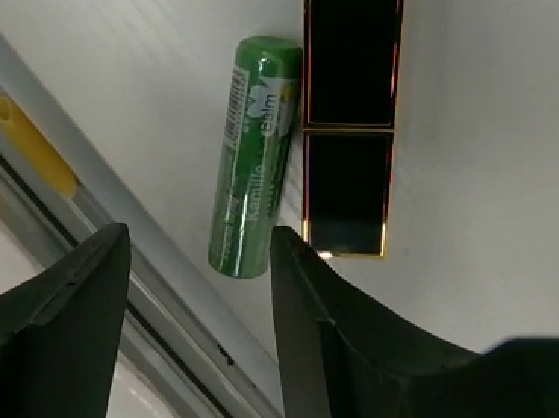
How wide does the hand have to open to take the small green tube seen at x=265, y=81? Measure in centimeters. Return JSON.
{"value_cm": 1.8}

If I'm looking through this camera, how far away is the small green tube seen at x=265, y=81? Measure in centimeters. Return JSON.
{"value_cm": 15.0}

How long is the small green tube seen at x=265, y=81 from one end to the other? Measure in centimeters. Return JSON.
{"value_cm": 6.9}

